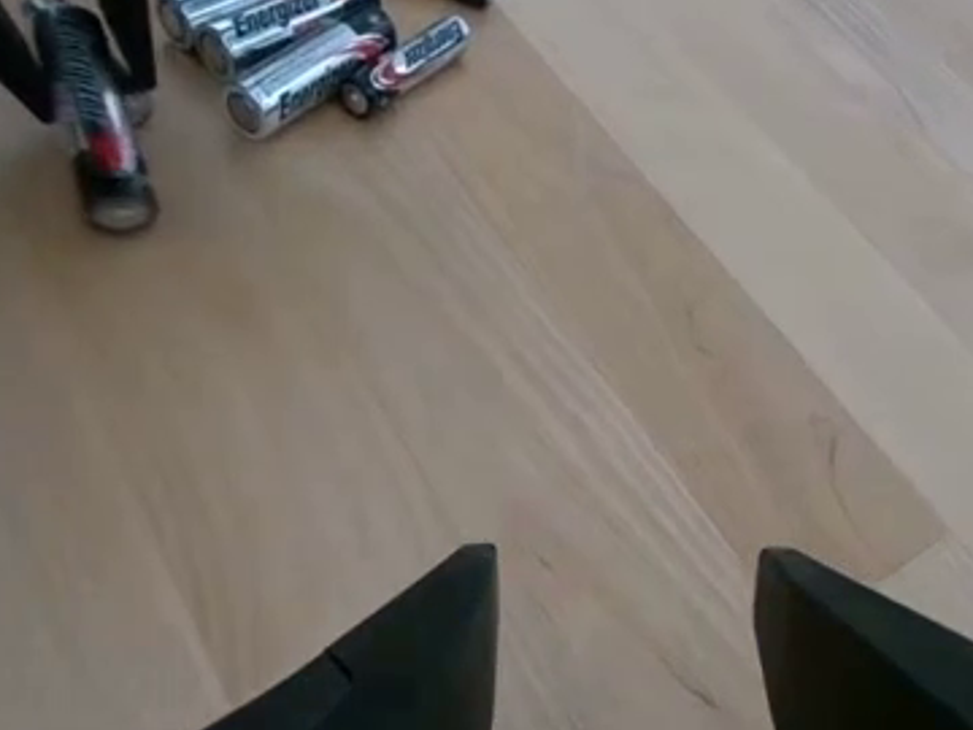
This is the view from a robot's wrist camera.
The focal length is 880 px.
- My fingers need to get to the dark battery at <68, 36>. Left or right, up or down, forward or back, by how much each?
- 115 millimeters to the left / 68 millimeters up / 108 millimeters forward
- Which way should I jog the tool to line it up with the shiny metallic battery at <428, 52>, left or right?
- left
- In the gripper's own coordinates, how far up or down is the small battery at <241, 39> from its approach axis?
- 68 millimeters up
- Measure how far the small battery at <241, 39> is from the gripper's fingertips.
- 171 millimeters
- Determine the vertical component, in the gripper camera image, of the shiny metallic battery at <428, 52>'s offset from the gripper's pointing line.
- 66 millimeters up
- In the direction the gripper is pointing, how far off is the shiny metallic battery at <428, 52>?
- 151 millimeters
